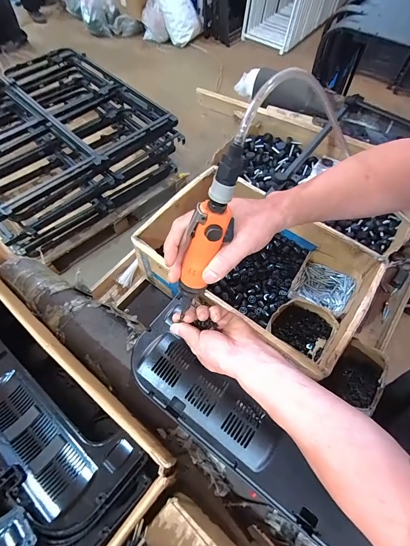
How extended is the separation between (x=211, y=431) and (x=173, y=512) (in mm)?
110

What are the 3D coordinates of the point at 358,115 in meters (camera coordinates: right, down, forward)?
(0.477, -0.489, 0.909)

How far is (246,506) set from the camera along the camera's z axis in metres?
0.457

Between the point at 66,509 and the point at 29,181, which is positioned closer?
the point at 66,509

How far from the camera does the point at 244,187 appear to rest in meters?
0.781

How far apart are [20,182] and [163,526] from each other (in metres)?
1.912

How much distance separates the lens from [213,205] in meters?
0.306

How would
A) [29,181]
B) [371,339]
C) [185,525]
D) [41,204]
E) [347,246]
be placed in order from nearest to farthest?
1. [185,525]
2. [347,246]
3. [371,339]
4. [41,204]
5. [29,181]

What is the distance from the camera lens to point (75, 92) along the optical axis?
2089mm

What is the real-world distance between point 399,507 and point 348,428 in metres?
0.077

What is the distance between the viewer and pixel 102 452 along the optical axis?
467 mm

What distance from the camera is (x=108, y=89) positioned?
183.2 cm

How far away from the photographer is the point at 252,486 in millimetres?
430

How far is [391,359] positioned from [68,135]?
1974mm

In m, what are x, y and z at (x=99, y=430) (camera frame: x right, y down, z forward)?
(-0.197, 0.293, 0.547)

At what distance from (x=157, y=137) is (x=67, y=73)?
929 mm

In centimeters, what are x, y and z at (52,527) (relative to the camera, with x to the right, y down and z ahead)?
(-21.1, 35.2, 40.5)

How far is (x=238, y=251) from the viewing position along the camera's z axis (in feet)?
1.123

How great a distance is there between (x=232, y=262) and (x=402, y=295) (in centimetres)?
76.0

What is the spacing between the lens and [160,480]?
0.389 metres

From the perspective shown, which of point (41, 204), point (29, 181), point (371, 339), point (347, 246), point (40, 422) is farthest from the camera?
point (29, 181)

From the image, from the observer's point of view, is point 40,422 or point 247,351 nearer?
point 247,351

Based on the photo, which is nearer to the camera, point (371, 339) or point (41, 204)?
point (371, 339)
